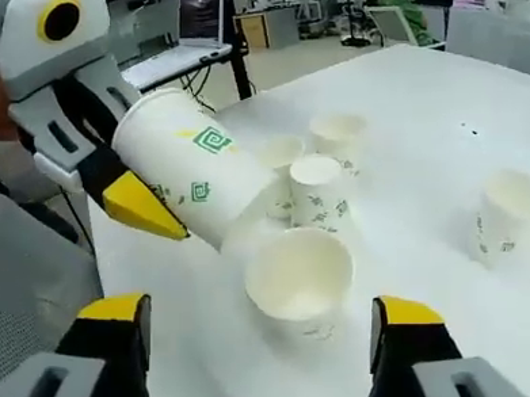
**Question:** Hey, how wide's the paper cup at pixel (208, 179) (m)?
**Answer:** A gripper closing on the paper cup at pixel (208, 179) needs an opening of about 0.049 metres.

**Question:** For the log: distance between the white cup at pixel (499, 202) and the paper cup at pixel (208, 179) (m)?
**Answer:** The distance of the white cup at pixel (499, 202) from the paper cup at pixel (208, 179) is about 0.239 metres.

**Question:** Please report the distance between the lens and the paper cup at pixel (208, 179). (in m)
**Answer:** Seen from the camera, the paper cup at pixel (208, 179) lies at a depth of 0.135 metres.

